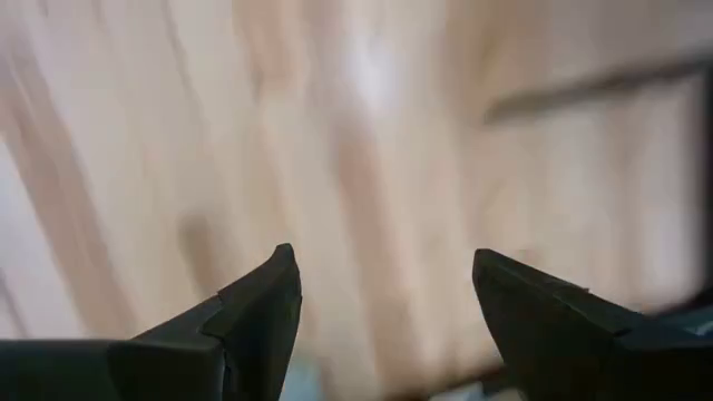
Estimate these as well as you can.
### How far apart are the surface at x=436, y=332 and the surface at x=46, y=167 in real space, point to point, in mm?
353 millimeters

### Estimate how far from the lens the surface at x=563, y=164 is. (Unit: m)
0.347 meters

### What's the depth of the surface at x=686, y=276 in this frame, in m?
0.395 meters

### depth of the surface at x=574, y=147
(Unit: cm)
34.6 centimeters

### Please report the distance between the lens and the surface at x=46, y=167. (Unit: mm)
267 millimeters

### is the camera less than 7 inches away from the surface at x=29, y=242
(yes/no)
no

